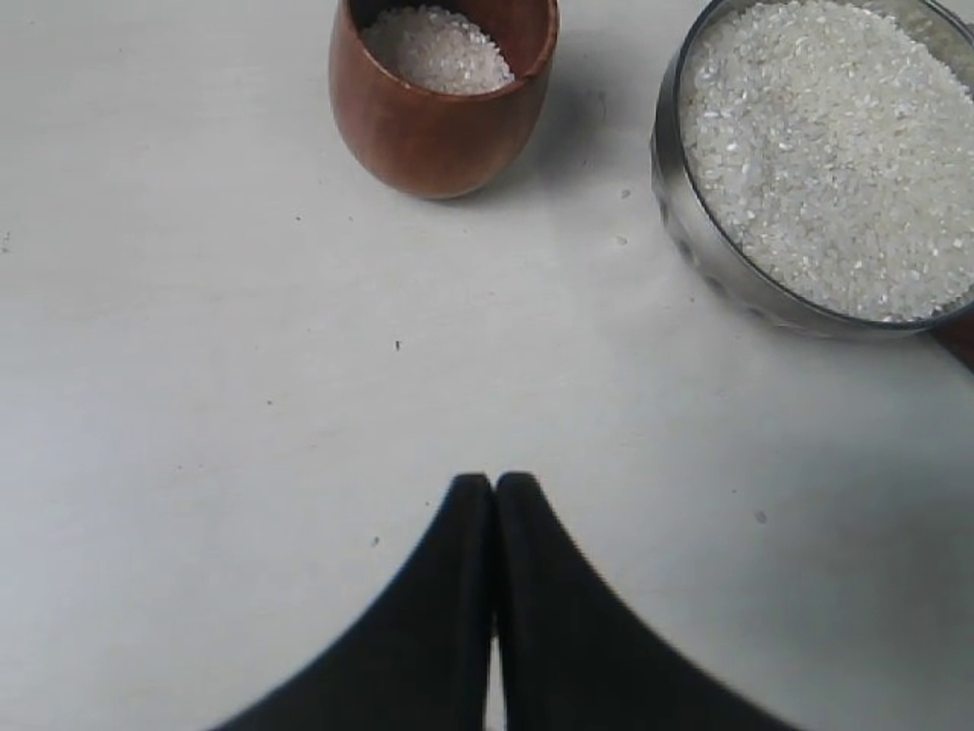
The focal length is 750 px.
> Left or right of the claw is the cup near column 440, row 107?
left
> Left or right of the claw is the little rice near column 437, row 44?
left
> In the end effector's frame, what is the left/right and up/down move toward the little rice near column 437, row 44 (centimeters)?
1.9 cm left, 7.3 cm up
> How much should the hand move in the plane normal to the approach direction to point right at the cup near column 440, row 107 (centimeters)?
1.5 cm left, 5.6 cm up
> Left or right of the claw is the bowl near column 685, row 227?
right
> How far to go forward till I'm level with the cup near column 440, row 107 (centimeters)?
13.3 cm
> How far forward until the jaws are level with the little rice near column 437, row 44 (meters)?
0.195 m
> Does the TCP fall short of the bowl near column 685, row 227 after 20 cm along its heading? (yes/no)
no
